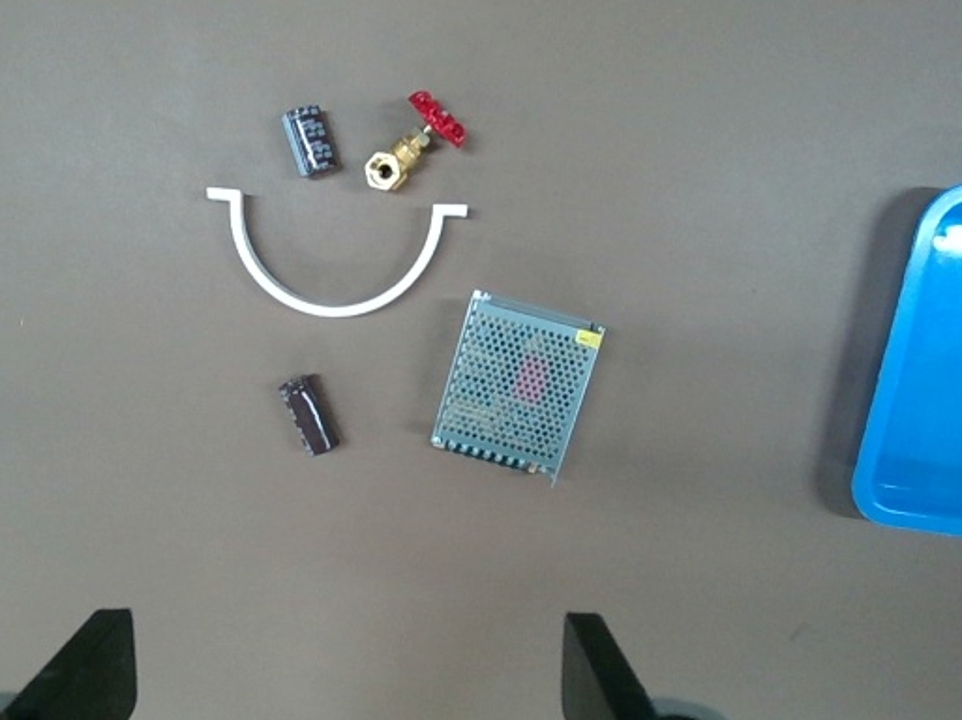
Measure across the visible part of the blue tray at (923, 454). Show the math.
True span ~ 23.5 cm
Edge pixels: (920, 224), (920, 529)
Span in the image = 529 - 224 = 305 px
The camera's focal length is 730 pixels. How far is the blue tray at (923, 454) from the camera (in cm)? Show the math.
Depth = focal length * true span / span in the image = 730 * 23.5 / 305 = 56.2 cm
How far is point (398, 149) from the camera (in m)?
0.53
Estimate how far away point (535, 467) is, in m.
0.57
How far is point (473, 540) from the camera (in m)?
0.62
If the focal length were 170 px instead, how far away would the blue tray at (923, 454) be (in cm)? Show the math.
Depth = focal length * true span / span in the image = 170 * 23.5 / 305 = 13.1 cm
